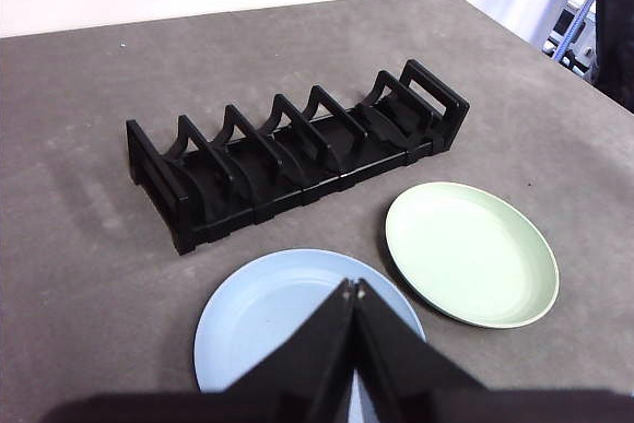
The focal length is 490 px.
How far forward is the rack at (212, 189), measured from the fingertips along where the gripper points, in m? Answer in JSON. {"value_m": 0.369}
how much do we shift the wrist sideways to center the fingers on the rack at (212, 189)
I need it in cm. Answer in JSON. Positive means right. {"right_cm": -14.7}
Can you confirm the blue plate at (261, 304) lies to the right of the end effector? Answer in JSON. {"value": false}
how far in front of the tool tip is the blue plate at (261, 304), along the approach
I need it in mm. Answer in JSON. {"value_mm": 283}
